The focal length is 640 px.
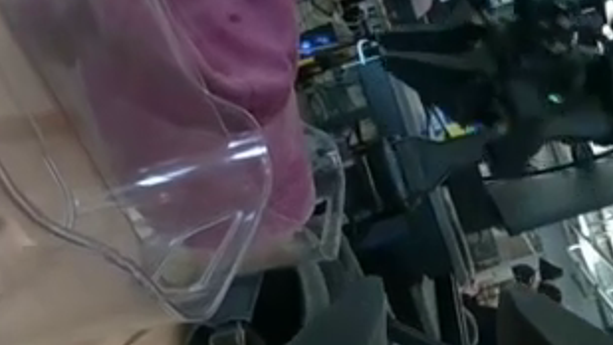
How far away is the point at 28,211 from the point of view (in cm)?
26.8

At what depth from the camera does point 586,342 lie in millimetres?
76

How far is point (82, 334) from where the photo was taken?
0.273 meters

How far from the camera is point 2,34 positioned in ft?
0.937

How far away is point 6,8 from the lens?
0.293 metres

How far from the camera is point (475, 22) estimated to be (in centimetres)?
45.3

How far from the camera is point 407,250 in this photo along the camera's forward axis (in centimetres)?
103.1
